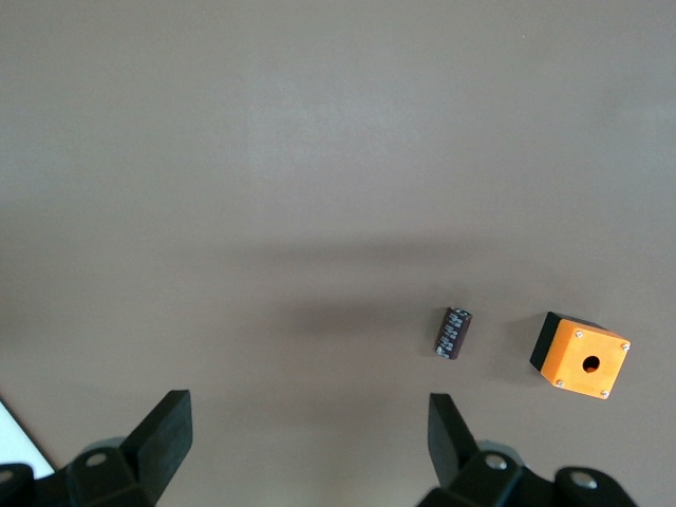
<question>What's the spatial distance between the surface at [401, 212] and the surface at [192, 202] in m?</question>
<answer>0.260 meters</answer>
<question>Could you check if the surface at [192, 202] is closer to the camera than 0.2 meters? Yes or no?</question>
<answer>no</answer>
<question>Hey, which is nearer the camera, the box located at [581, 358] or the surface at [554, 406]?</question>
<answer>That's the box located at [581, 358].</answer>
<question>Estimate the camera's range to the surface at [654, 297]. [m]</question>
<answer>Looks like 0.529 meters.</answer>
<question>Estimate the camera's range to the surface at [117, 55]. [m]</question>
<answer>I'd estimate 0.475 meters.</answer>
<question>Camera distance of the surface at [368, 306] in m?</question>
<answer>About 0.530 meters.</answer>
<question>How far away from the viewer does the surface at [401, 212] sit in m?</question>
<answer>That's 0.508 meters.</answer>
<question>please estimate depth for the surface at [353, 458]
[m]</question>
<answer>About 0.572 meters.</answer>
